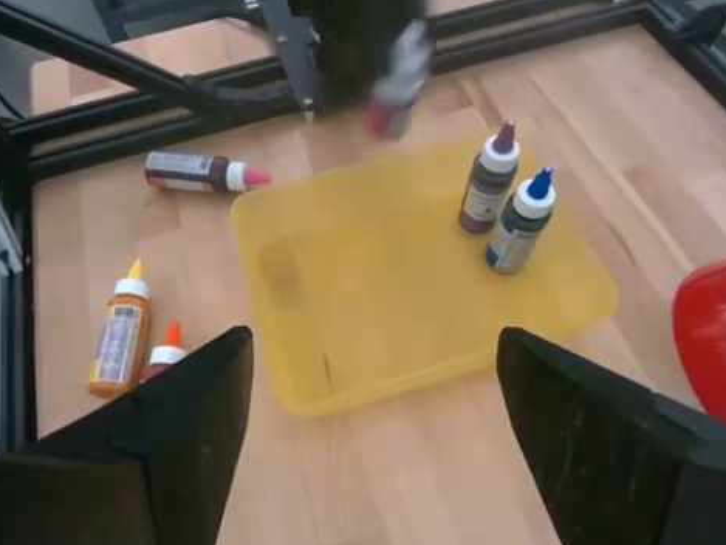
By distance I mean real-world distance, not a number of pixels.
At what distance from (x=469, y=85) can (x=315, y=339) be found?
340 mm

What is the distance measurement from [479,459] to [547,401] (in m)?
0.310

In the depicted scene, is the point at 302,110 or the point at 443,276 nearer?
the point at 443,276

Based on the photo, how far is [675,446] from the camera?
0.205 feet

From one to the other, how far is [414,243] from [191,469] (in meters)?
0.405

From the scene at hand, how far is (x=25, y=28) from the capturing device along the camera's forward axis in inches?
14.94

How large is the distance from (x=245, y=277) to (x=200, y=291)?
4.1cm

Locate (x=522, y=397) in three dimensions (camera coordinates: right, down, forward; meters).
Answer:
(0.031, 0.024, 0.099)

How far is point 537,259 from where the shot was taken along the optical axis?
0.455 meters

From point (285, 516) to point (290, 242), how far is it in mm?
230

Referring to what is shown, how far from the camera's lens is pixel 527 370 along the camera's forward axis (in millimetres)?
96

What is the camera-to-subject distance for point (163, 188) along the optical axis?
49.4 centimetres

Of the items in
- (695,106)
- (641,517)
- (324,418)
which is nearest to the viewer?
(641,517)

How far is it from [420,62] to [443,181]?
31.3cm

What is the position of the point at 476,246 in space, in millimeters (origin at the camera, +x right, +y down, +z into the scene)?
(101, -23, 461)

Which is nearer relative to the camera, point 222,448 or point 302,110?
point 222,448

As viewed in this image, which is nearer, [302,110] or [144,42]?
[302,110]

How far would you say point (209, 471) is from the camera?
75mm

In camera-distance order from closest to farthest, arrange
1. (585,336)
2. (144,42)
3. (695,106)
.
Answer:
1. (585,336)
2. (695,106)
3. (144,42)

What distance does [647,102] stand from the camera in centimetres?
54.9

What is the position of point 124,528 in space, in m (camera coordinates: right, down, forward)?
(-0.025, 0.027, 0.051)

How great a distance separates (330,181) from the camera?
1.544 ft

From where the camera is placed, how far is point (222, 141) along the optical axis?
0.524 m
